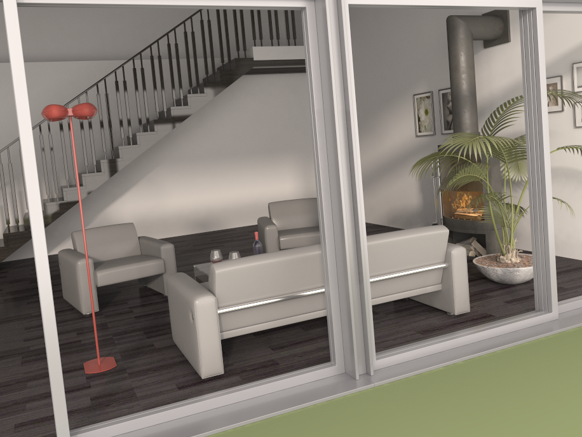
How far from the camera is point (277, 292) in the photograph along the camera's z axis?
372 cm

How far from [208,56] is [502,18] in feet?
19.9

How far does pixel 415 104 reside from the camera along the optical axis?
25.2ft

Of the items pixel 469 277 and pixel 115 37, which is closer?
pixel 469 277

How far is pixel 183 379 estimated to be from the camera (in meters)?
3.58

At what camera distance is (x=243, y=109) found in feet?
32.6

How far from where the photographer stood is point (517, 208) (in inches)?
201

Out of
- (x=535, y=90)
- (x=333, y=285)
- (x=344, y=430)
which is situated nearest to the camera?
(x=344, y=430)

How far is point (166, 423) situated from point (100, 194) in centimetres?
674

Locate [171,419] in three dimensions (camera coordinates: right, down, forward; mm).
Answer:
(-629, 1052, 3010)

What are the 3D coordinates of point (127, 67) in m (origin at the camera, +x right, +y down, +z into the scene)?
(-2.68, -2.47, 9.09)

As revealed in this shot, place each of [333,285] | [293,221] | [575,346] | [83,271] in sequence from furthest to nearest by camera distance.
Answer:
[293,221]
[83,271]
[575,346]
[333,285]

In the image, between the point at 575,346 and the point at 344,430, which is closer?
the point at 344,430

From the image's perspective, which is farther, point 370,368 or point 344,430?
point 370,368

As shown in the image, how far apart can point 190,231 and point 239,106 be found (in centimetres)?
237

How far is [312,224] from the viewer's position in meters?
6.86

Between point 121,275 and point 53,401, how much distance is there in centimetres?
262

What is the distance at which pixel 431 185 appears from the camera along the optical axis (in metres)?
7.64

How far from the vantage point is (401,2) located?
10.8 feet

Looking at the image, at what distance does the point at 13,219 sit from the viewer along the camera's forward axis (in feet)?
28.2

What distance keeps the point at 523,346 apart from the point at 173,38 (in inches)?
342

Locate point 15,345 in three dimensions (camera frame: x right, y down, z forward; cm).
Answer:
(-220, 101, 454)

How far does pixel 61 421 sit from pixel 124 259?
2.97 meters
